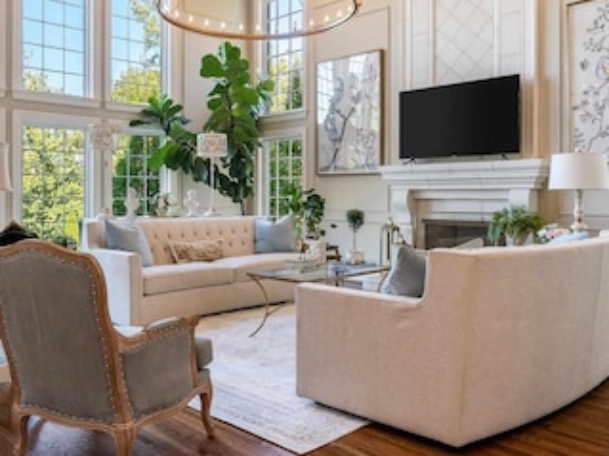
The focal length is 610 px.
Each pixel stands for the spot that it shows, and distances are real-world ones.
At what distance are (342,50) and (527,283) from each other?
5825 mm

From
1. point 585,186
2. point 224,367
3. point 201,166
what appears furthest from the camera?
point 201,166

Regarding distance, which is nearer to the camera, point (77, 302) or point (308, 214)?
point (77, 302)

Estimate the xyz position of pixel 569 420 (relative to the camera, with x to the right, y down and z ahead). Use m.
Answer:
(1.28, 0.93, 3.10)

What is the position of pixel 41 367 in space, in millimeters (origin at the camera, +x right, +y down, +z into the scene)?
(-1075, 564, 2424)

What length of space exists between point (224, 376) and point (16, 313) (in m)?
1.51

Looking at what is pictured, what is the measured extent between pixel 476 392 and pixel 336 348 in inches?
26.9

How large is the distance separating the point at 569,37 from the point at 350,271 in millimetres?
3471

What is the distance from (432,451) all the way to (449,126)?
15.3 ft

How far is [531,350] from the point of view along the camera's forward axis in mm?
2858

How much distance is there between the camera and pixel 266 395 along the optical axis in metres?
3.30

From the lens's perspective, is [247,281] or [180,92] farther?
[180,92]

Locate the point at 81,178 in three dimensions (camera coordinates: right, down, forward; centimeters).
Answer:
(-284, -63, 747)

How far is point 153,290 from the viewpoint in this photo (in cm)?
481

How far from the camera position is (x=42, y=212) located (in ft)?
23.3

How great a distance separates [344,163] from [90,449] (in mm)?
5764

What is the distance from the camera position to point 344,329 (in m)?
2.96

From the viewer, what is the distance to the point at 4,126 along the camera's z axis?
6621 millimetres

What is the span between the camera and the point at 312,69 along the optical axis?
8245mm

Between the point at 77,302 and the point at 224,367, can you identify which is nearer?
the point at 77,302

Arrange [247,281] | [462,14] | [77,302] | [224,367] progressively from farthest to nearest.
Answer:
[462,14]
[247,281]
[224,367]
[77,302]

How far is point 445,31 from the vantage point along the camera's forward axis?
6900 millimetres

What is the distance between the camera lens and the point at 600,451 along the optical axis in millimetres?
2735
